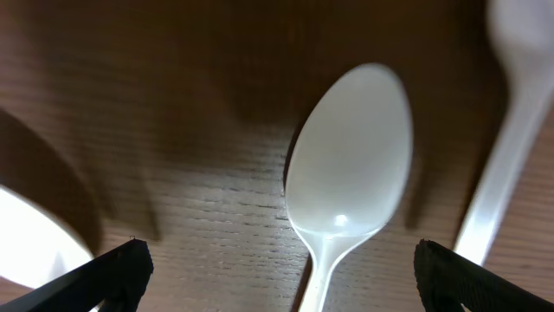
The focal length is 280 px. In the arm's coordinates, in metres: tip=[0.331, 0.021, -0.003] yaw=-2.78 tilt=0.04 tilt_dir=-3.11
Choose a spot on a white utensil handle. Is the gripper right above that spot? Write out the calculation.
White utensil handle: pixel (530, 105)
Spot straight below the gripper: (275, 238)
Error right in the image ≈ 0.074 m
Error up in the image ≈ 0.050 m
Image right, in the arm's axes = (cos(yaw), sin(yaw)) = (cos(-2.78), sin(-2.78)) = (-0.935, -0.354)
Image up, in the arm's axes = (-sin(yaw), cos(yaw)) = (0.354, -0.935)
Move = error right × image right + error up × image up = 0.074 × (-0.935, -0.354) + 0.050 × (0.354, -0.935) = (-0.051, -0.073) m
Goal = tip + move = (0.331, 0.021) + (-0.051, -0.073) = (0.280, -0.052) m
Length of the move = √((-0.051)² + (-0.073)²) = 0.089 m
Lined up (within 0.02 m)? 0.089 ≥ 0.02, so no
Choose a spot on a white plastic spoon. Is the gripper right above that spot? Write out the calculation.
White plastic spoon: pixel (349, 167)
Spot straight below the gripper: (275, 238)
Error right in the image ≈ 0.022 m
Error up in the image ≈ 0.031 m
Image right, in the arm's axes = (cos(yaw), sin(yaw)) = (cos(-2.78), sin(-2.78)) = (-0.935, -0.354)
Image up, in the arm's axes = (-sin(yaw), cos(yaw)) = (0.354, -0.935)
Move = error right × image right + error up × image up = 0.022 × (-0.935, -0.354) + 0.031 × (0.354, -0.935) = (-0.010, -0.037) m
Goal = tip + move = (0.331, 0.021) + (-0.010, -0.037) = (0.321, -0.016) m
Length of the move = √((-0.010)² + (-0.037)²) = 0.038 m
Lined up (within 0.02 m)? 0.038 ≥ 0.02, so no
